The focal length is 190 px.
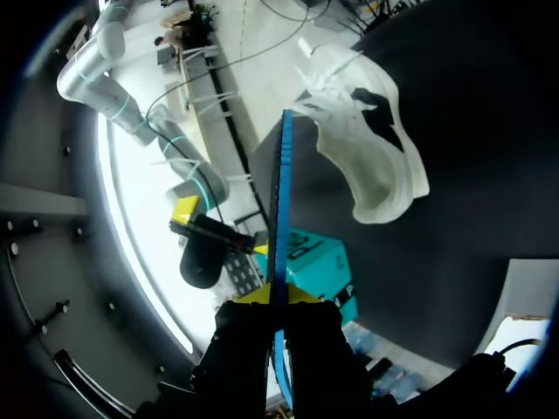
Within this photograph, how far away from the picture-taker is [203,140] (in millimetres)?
2292

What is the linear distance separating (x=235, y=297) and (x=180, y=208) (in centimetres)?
305.7

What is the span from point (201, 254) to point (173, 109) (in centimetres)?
356.6

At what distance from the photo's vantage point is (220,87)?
293.9cm

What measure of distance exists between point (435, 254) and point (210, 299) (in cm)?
341.3

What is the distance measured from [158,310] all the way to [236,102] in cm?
361.5

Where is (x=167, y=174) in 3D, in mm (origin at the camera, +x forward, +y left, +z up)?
(2614, 1882, 667)

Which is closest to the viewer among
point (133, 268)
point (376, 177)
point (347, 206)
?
point (376, 177)

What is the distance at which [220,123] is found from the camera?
2.991m

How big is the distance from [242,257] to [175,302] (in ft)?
5.209

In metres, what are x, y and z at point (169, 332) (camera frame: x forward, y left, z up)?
(2.138, 1.810, -1.921)

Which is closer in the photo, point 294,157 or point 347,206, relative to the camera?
point 347,206

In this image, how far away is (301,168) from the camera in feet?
1.602

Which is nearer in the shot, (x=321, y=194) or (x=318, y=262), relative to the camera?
(x=318, y=262)

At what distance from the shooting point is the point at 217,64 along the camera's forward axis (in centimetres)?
257.1

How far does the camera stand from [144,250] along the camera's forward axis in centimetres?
245.5

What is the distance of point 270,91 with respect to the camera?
173.8cm

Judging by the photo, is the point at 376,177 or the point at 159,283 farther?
the point at 159,283

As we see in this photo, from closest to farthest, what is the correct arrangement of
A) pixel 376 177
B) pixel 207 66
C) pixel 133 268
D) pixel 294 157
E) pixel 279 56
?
pixel 376 177, pixel 294 157, pixel 279 56, pixel 133 268, pixel 207 66

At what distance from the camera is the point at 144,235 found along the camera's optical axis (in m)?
2.460

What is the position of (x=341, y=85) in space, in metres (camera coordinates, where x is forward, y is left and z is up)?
(0.185, -0.079, 0.166)

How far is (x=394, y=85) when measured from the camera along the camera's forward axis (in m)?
0.172

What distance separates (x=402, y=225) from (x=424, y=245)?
57 mm
